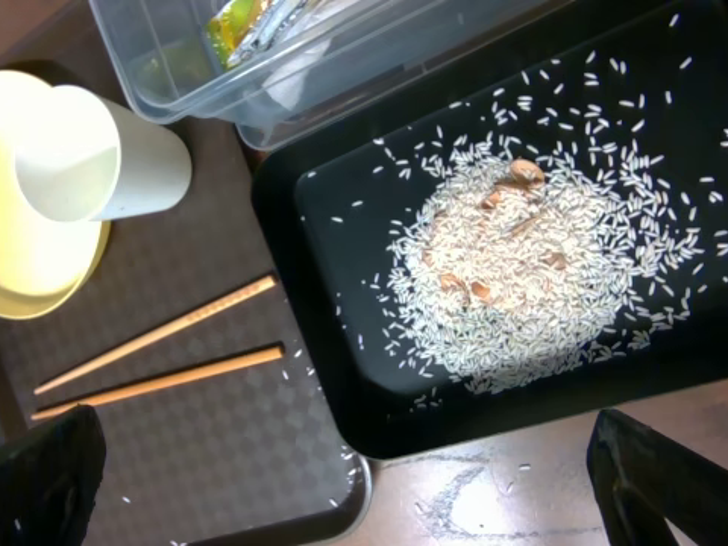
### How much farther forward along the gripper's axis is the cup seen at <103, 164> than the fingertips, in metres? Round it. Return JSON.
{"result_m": 0.23}

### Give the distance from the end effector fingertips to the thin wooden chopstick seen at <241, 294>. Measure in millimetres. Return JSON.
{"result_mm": 250}

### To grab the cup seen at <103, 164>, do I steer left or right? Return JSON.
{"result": "left"}

